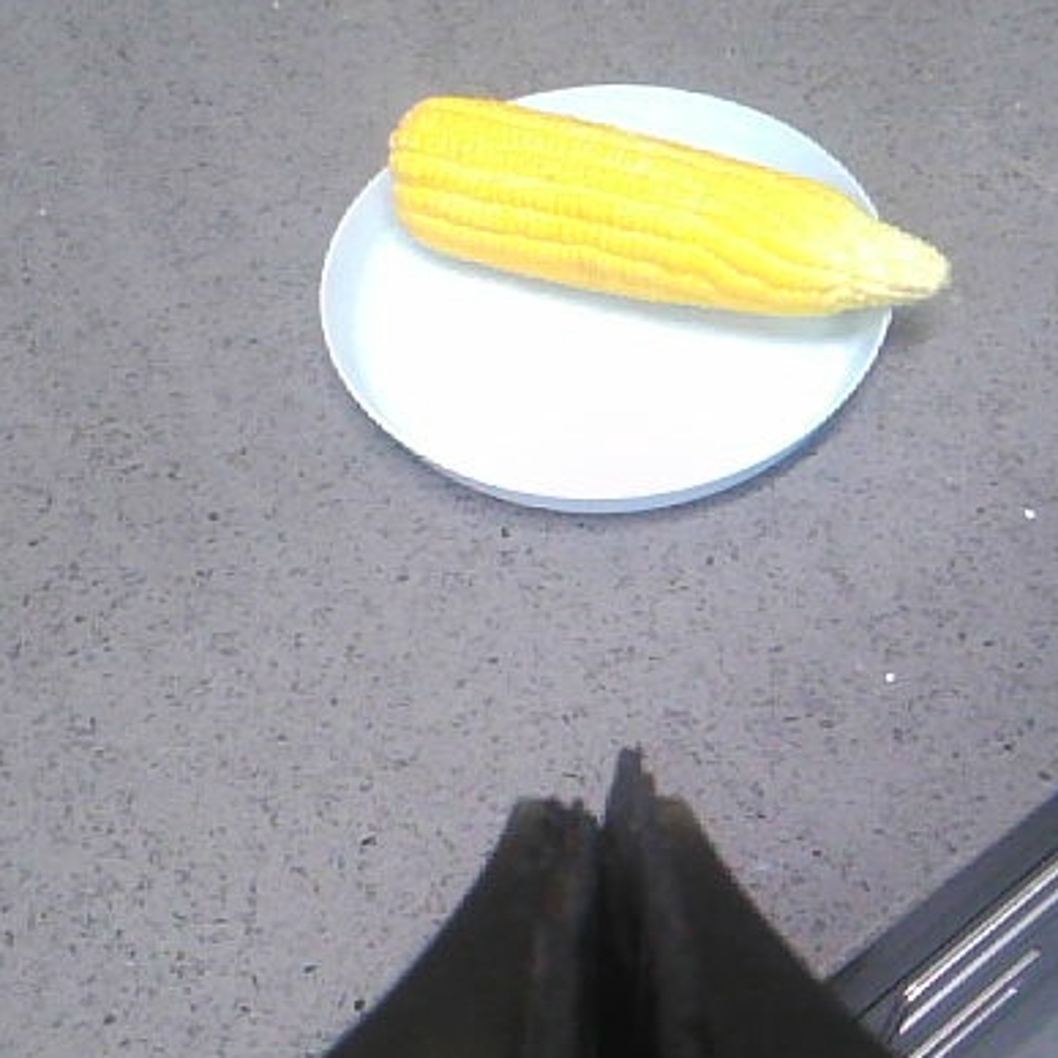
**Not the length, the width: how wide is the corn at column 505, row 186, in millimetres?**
46 millimetres.

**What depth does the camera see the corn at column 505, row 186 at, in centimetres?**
41.3 centimetres.

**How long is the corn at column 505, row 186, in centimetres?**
17.6 centimetres.

